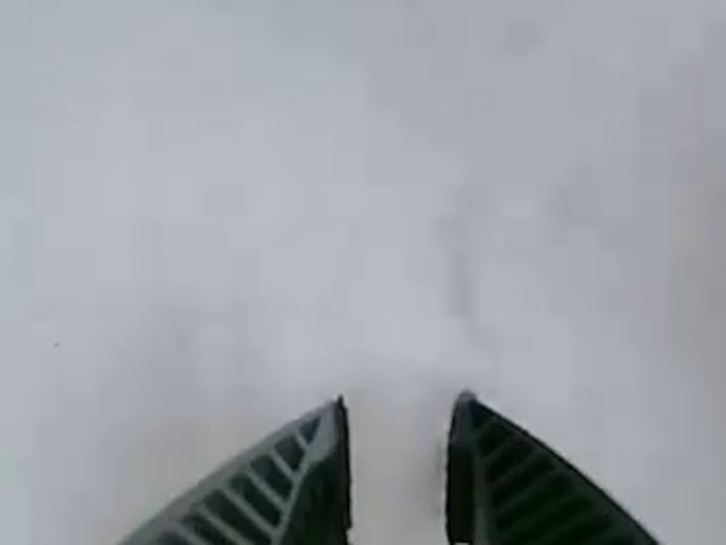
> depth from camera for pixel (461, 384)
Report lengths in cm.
16.6 centimetres
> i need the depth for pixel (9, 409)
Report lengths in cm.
20.4 centimetres
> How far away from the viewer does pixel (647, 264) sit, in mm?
160 millimetres
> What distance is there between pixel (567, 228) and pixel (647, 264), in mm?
16 millimetres
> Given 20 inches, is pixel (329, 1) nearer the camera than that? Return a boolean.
True
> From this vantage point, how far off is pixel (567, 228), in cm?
16.9 centimetres
